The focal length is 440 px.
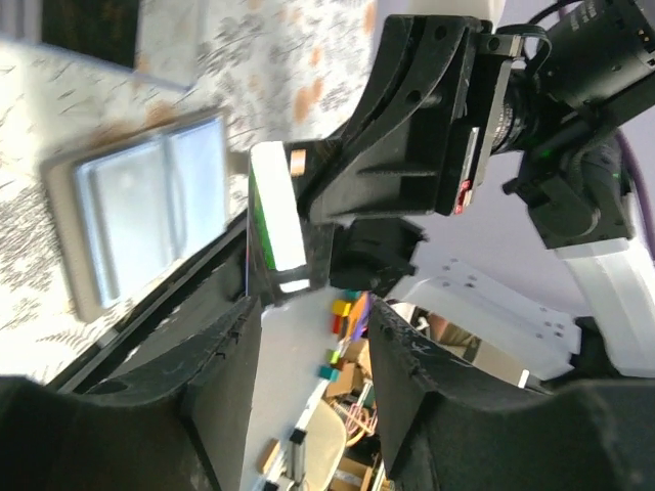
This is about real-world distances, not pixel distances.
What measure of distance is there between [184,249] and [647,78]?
324mm

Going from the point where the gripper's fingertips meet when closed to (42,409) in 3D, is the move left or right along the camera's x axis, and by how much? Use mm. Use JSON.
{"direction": "left", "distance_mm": 18}

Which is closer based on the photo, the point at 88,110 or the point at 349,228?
the point at 88,110

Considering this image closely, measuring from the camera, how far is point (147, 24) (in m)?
0.256

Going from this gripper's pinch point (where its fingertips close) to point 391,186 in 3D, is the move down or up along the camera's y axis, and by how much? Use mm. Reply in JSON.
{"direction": "up", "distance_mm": 52}

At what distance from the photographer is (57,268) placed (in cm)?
24.2

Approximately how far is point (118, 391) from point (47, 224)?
0.203m

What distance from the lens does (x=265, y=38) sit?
378 mm

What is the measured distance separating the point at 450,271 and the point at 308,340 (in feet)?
1.160

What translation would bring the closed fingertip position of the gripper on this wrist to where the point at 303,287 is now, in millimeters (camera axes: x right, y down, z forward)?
(-7, 2, 79)

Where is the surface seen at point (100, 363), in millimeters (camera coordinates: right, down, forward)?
(-156, 81, 296)

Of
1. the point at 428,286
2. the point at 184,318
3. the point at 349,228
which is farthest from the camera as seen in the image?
the point at 349,228

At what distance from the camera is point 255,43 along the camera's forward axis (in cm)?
36.5

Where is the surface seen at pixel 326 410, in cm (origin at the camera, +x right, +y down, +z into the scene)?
(-0.3, 64.5, 170.7)

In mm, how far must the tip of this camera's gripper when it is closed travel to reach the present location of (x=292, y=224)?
70

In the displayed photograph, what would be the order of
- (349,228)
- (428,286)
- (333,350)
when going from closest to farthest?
1. (428,286)
2. (349,228)
3. (333,350)

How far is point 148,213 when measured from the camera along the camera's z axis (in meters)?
0.295

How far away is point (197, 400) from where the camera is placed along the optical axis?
66mm

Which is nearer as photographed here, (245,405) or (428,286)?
(245,405)

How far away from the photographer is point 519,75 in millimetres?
276

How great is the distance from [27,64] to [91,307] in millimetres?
140

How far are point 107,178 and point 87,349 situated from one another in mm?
114

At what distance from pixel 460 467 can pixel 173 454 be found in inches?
1.45

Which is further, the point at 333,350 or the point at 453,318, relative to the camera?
the point at 333,350

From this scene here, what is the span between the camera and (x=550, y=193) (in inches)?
11.81

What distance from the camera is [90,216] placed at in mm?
250

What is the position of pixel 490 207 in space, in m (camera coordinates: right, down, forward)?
(0.268, -0.063, 0.730)
